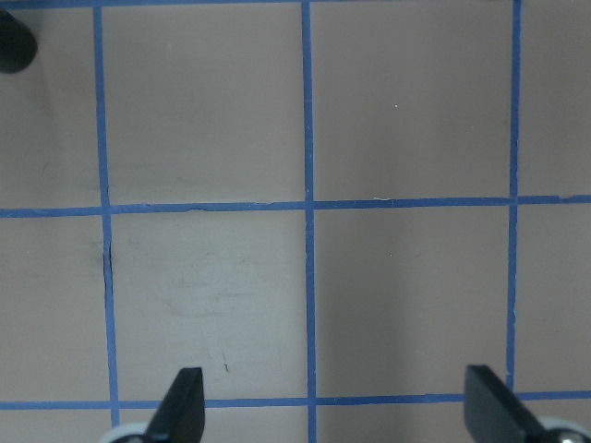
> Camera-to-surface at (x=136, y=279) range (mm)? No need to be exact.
511 mm
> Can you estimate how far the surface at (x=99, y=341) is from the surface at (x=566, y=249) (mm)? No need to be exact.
571 mm
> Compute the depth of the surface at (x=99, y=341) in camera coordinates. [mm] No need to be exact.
515 mm
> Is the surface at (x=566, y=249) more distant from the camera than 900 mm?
nope
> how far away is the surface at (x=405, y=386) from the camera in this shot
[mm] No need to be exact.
518 mm
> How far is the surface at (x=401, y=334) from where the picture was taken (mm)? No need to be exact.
514 mm
